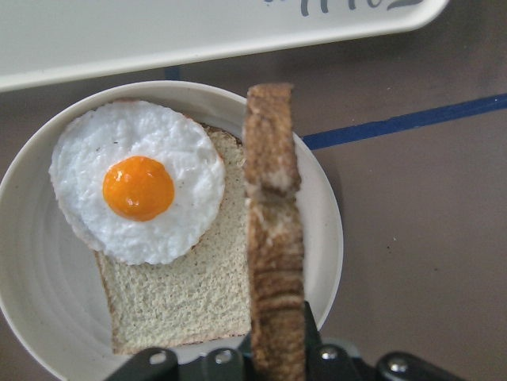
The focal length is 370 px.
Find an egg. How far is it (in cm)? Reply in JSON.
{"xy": [139, 186], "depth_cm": 18.8}
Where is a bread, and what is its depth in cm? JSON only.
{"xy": [274, 239], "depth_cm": 9.5}
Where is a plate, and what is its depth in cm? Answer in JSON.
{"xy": [32, 262], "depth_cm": 20.9}
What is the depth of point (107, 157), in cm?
19.2
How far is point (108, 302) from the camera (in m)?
0.218
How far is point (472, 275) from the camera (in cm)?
26.8
